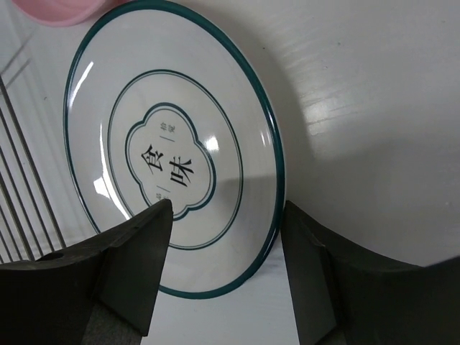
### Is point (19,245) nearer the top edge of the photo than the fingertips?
No

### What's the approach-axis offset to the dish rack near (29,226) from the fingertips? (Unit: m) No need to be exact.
0.08 m

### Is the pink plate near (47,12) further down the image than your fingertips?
No

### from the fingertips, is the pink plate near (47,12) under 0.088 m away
No

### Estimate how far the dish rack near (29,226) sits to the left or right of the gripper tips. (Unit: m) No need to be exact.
Left: 0.23 m

